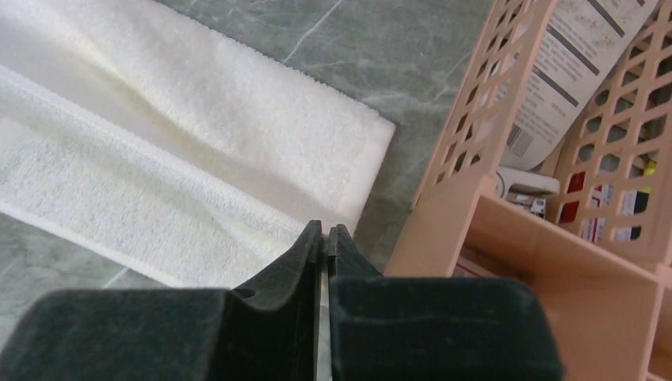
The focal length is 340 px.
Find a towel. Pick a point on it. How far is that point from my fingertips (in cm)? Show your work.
Where the fingertips would meet: pixel (328, 232), depth ≈ 14.9 cm
Towel: pixel (181, 148), depth ≈ 20.3 cm
Forward = object depth - fingertip depth = 20.3 - 14.9 = 5.4 cm
Right of the fingertips ≈ -9.0 cm
Down from the fingertips ≈ -4.2 cm
Total distance = sqrt(forward^2 + right^2 + down^2) = sqrt(5.4^2 + (-9.0)^2 + (-4.2)^2) = 11.3 cm
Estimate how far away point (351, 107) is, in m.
0.225
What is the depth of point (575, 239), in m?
0.132
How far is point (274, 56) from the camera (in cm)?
22.7
